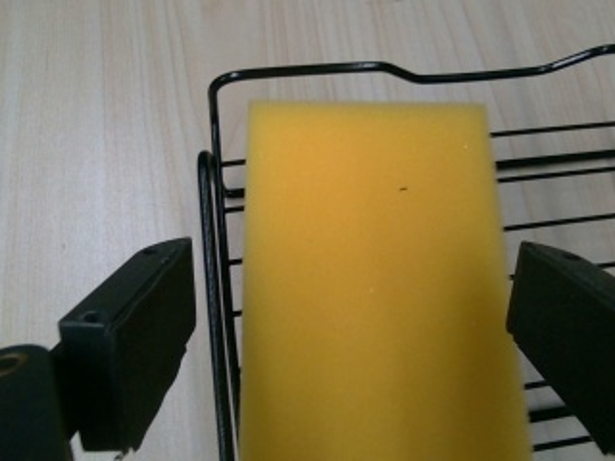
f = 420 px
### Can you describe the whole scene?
A black wire rack stands on a pale surface with a wood-grain look, and a yellow foam-like block rests in it. Two dark gripper fingers reach in from the left and right edges of the view.

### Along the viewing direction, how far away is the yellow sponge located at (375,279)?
10.9 cm

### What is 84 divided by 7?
It's 12.

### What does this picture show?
A yellow sponge-like block sits on a black wire rack between the two dark fingers of a gripper.

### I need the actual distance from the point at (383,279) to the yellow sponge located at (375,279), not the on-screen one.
0.2 cm

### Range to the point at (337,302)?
10.7 cm

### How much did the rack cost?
The photo can't tell me that.

